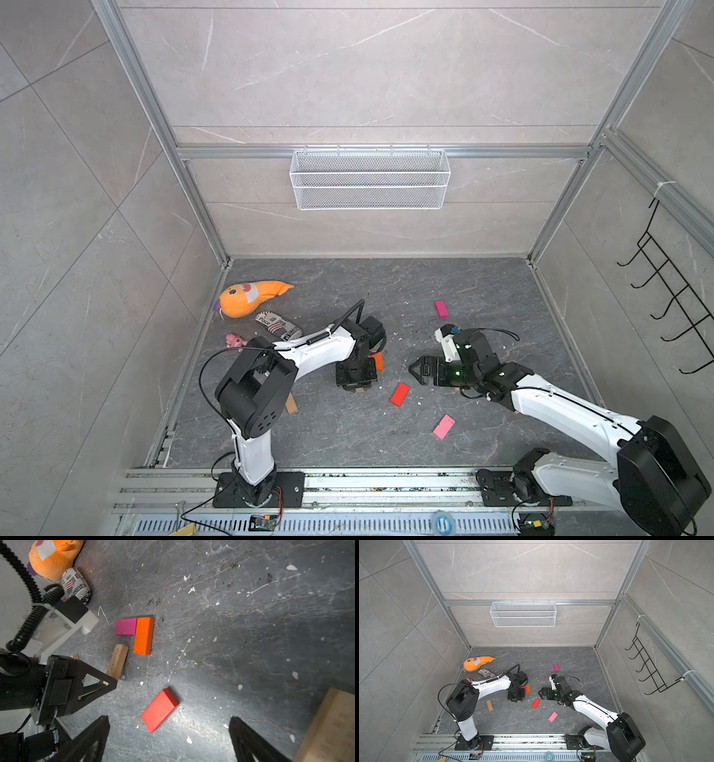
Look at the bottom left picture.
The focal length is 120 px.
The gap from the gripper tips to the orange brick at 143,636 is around 14.7 centimeters.
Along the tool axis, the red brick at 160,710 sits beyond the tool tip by 6.5 centimeters.
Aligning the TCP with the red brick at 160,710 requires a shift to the left.
